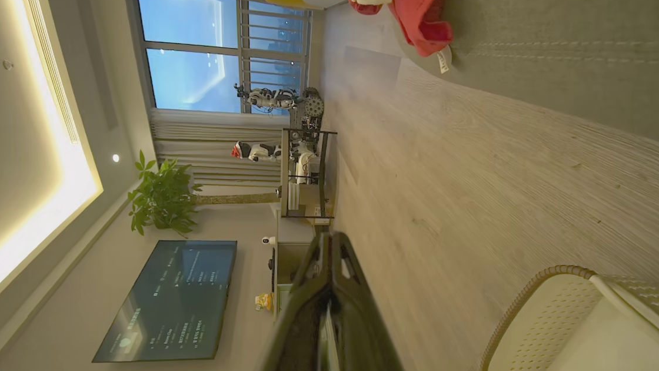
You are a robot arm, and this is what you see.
From this vantage point, how far off is the spot at pixel (192, 6) in metres? Just the number.
3.4
From this vantage point, how far off is the spot at pixel (105, 49) in metres? Just the number.
3.3
From this vantage point, how far off is the spot at pixel (562, 233) in metres? Just the number.
0.5
From this vantage point, how far off is the spot at pixel (255, 268) in metres? Just the number.
2.7
From this vantage point, how far off is the spot at pixel (1, 42) in metres? Just the number.
2.3
From this vantage point, how far off is the spot at pixel (90, 310) in metres? Just the number.
2.4
depth of the spot at pixel (599, 318)
Measure in metres. Just the number.
0.4
how far apart the spot at pixel (192, 6) and the spot at pixel (105, 49)
Measure in metres. Just the number.
1.1
